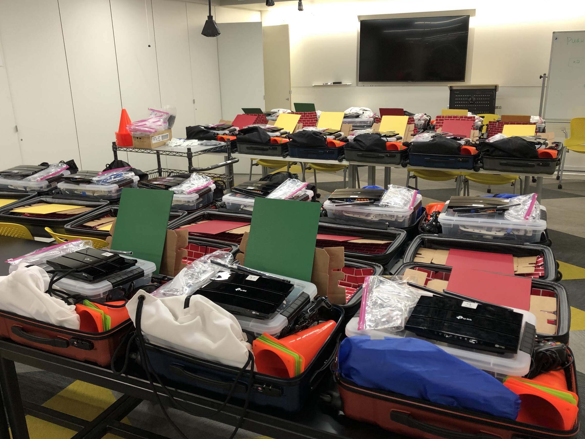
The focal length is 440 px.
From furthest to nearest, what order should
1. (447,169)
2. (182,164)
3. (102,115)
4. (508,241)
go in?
1. (182,164)
2. (102,115)
3. (447,169)
4. (508,241)

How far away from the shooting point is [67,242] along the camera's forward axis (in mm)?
1609

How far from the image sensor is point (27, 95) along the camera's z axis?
4.69 m

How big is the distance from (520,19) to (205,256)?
744 cm

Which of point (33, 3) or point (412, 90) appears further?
point (412, 90)

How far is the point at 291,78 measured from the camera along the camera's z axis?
28.4ft

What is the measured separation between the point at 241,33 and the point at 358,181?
362 cm

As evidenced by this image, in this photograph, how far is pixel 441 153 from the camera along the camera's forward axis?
3.19 metres

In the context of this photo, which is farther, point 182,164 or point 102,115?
point 182,164

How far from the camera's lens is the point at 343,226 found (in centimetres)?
194

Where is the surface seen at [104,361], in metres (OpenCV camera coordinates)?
(-0.47, 0.35, 1.11)

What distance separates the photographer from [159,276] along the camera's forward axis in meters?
1.43

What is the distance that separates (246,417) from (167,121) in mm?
2939

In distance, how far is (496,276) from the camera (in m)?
1.21

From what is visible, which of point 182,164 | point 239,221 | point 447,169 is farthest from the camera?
point 182,164

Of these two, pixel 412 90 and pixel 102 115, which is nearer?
pixel 102 115

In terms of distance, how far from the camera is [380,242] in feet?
6.02

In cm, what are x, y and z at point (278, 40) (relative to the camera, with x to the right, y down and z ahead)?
(-26, -323, 787)

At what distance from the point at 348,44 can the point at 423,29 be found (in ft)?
4.35

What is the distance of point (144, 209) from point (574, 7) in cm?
755

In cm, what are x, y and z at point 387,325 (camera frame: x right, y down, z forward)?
(21, 23, 96)

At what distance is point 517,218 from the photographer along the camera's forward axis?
174 cm

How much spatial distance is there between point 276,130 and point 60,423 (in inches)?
115
